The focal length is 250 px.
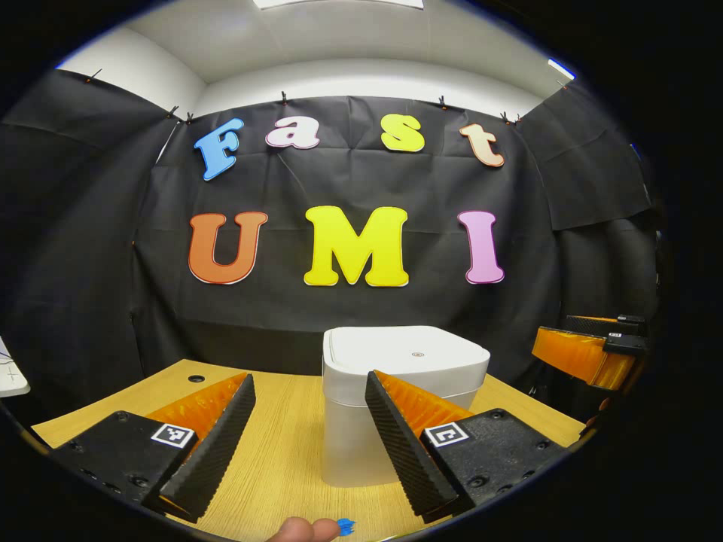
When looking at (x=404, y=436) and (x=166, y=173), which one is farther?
(x=166, y=173)

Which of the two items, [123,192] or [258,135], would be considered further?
[258,135]

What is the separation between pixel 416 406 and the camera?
4.05 inches

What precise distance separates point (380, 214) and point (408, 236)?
4.93 inches

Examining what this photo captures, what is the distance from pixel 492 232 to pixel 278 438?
93.4 cm

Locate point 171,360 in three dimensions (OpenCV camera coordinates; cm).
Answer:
(-68.3, 38.5, 62.3)

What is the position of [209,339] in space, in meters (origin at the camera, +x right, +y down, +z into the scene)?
(-0.495, 0.261, 0.654)

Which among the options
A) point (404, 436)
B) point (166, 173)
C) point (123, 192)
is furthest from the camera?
point (166, 173)

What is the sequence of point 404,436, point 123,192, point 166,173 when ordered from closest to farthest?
point 404,436, point 123,192, point 166,173

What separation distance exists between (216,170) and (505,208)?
113.7cm

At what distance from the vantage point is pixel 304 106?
0.806m

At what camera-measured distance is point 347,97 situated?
2.773 feet

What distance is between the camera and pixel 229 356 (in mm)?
660

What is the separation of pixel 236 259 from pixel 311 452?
0.667 m

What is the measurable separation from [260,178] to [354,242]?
43.1cm

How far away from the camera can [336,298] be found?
0.734m

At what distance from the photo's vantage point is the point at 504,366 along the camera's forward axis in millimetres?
737

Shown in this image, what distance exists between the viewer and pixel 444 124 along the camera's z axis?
89.1cm

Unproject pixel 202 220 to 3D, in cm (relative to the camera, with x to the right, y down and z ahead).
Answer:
(-54.7, -20.9, 69.6)

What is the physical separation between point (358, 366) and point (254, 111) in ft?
3.797

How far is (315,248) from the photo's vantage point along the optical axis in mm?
746

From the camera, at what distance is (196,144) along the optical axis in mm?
707

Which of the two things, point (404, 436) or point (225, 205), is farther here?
point (225, 205)
